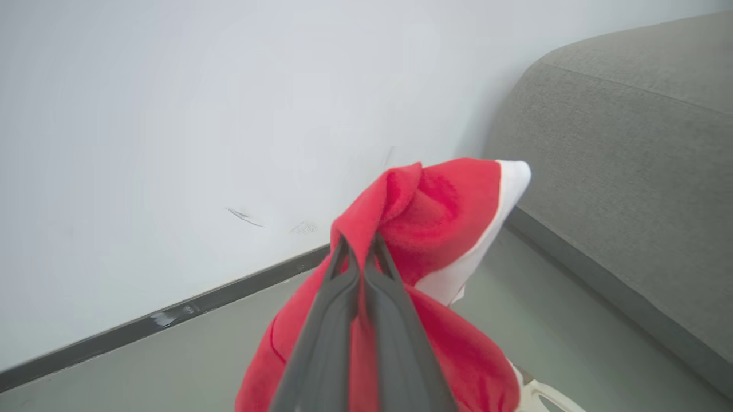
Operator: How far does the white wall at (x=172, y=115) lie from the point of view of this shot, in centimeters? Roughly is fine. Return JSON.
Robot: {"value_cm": 31}
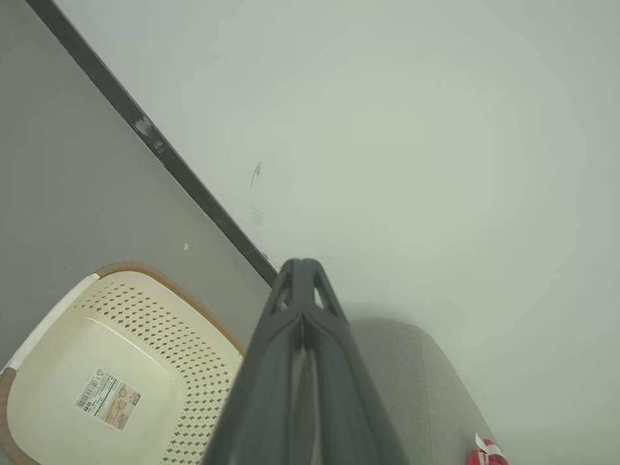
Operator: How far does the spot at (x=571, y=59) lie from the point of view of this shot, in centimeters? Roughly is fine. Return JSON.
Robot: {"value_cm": 41}
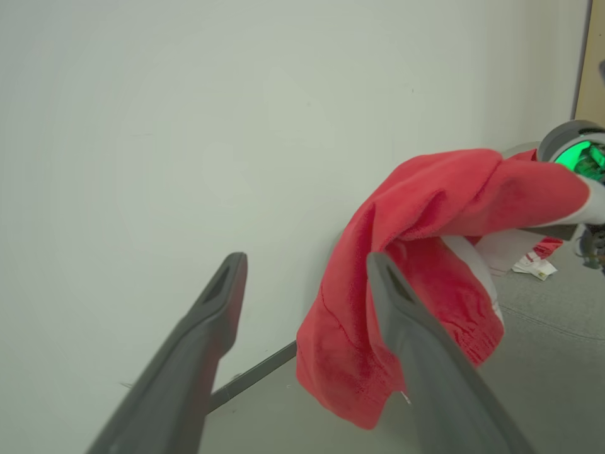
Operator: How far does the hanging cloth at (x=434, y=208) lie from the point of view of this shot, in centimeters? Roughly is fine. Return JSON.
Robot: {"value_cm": 12}
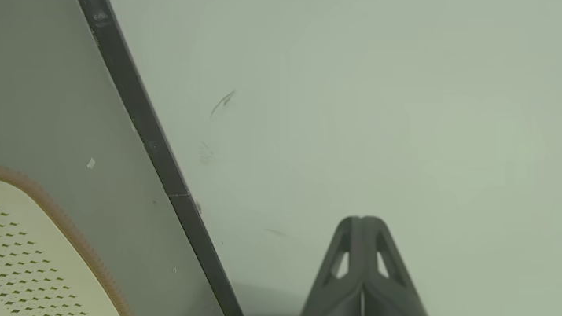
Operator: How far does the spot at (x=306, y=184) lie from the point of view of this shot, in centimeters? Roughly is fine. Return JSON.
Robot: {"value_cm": 65}
